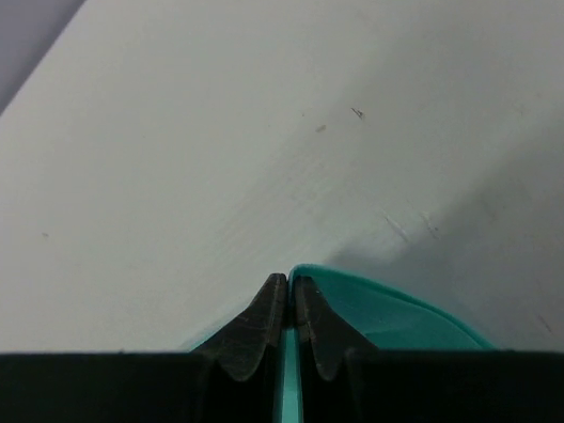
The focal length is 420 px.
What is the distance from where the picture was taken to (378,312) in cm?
16.6

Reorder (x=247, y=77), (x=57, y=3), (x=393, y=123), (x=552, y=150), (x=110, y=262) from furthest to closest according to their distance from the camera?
1. (x=57, y=3)
2. (x=110, y=262)
3. (x=247, y=77)
4. (x=393, y=123)
5. (x=552, y=150)

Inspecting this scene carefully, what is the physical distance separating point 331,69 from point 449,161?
0.064 metres

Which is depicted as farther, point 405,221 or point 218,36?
point 218,36

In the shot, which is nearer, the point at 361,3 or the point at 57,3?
the point at 361,3

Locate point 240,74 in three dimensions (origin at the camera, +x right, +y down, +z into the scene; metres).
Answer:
(-0.019, -0.065, 0.202)

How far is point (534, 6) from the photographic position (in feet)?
0.500

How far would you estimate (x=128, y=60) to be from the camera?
0.233 m

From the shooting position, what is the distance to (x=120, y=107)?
232 millimetres

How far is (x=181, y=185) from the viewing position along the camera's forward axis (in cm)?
21.1

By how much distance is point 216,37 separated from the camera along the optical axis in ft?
0.689

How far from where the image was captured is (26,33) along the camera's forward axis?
257mm

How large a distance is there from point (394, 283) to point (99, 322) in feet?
0.519

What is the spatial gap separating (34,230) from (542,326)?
26.5 centimetres

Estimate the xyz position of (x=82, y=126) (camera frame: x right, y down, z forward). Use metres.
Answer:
(-0.114, -0.048, 0.243)

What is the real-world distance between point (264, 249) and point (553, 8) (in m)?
0.144

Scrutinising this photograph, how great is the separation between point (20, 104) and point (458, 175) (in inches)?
10.28

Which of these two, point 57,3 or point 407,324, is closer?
point 407,324

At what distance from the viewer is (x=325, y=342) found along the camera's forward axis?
3.31 inches

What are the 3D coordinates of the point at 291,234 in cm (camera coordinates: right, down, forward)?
(0.4, 1.0, 18.4)

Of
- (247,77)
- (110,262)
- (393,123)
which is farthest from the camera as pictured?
(110,262)

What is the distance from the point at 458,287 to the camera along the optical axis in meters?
0.154
